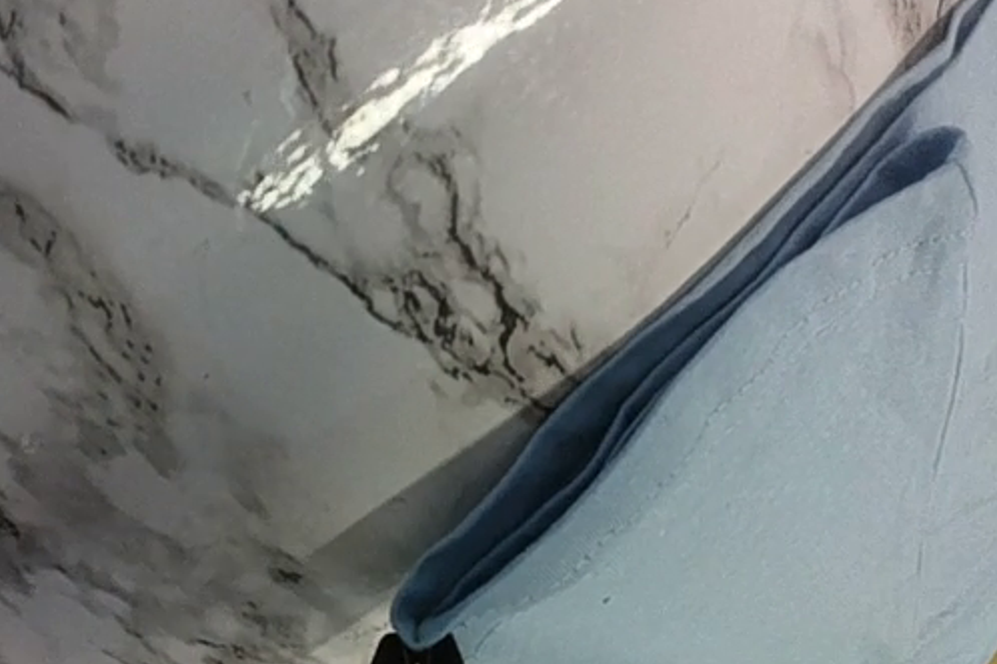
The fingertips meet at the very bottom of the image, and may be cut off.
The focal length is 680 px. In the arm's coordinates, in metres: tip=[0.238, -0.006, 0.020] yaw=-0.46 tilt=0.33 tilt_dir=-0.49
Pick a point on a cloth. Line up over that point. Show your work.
Cloth: pixel (757, 549)
Going straight down, the gripper lands at: (391, 597)
Offset right in the picture ≈ 0.090 m
Offset up in the picture ≈ -0.026 m, after correcting for the viewing angle (in raw pixels, the point is above the landing spot)
Picture right, in the arm's axes = (cos(yaw), sin(yaw)) = (cos(-0.46), sin(-0.46)) = (0.896, -0.444)
Picture up, in the arm's axes = (-sin(yaw), cos(yaw)) = (0.444, 0.896)
Move = offset right × picture right + offset up × picture up = 0.090 × (0.896, -0.444) + (-0.026) × (0.444, 0.896) = (0.069, -0.063) m
New position = tip + move = (0.238, -0.006) + (0.069, -0.063) = (0.307, -0.069) m
Length of the move = √(0.069² + (-0.063)²) = 0.093 m
Lined up already (within 0.02 m)? 0.093 ≥ 0.02, so no
